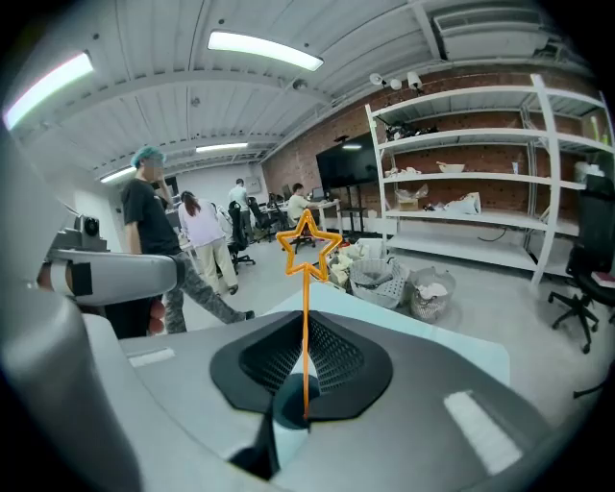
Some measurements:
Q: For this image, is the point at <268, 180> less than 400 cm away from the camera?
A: no
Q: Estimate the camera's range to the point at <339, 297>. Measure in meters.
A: 0.425 m
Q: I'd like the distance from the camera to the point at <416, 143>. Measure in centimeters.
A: 123.5 cm
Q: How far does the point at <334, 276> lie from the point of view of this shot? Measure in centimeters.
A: 122.9 cm
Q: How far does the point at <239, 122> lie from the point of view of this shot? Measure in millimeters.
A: 2410 mm
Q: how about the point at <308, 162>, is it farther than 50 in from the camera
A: yes
